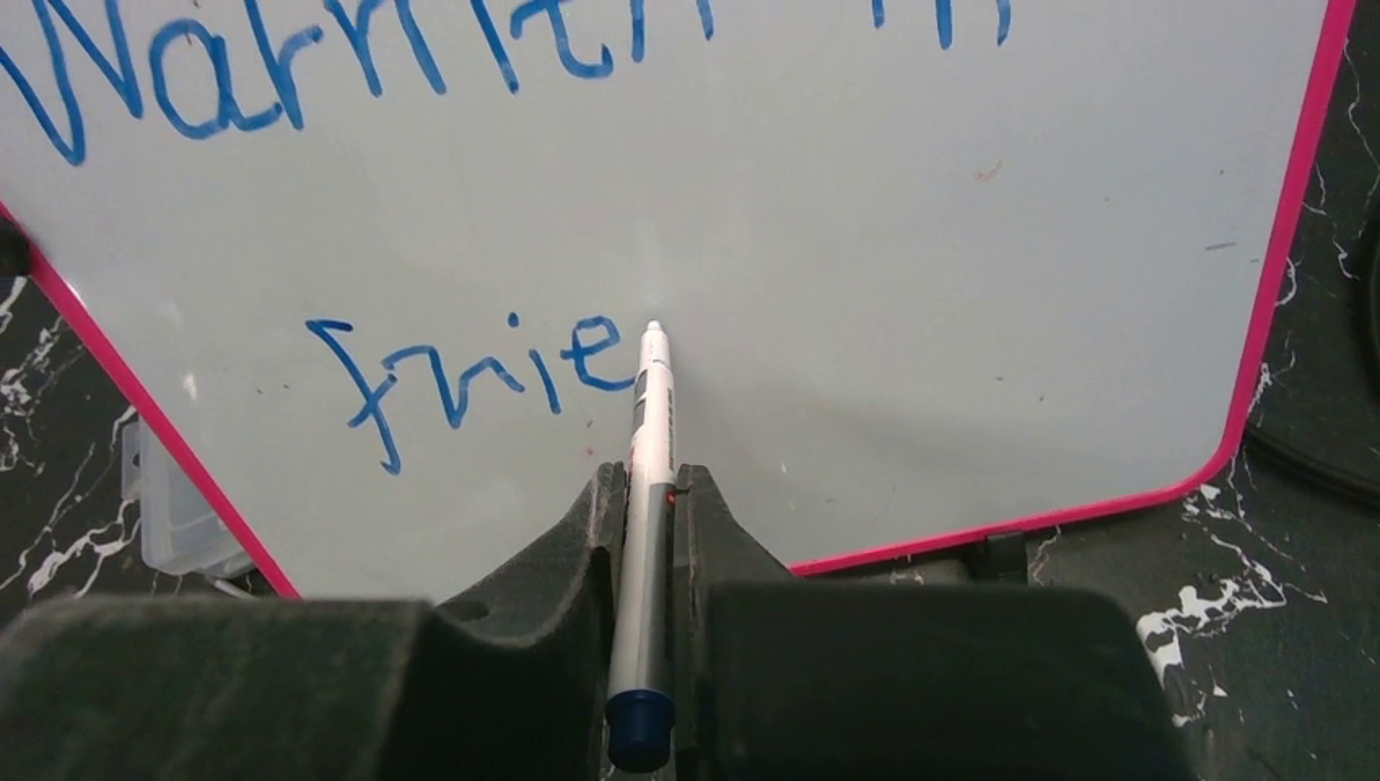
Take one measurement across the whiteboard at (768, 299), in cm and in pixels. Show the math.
Actual size ≈ 35.4 cm
Opposite edges: (54, 299), (1271, 299)
Size in pixels = 1271 - 54 = 1217 px
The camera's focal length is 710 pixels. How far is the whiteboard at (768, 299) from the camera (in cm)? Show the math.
Distance from the camera = focal length · actual size / size in pixels = 710 · 35.4 / 1217 = 20.7 cm
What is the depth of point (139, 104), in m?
0.169
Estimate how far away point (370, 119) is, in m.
0.175
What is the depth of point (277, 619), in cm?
3.3
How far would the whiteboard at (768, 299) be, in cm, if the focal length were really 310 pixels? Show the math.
Distance from the camera = focal length · actual size / size in pixels = 310 · 35.4 / 1217 = 9.0 cm
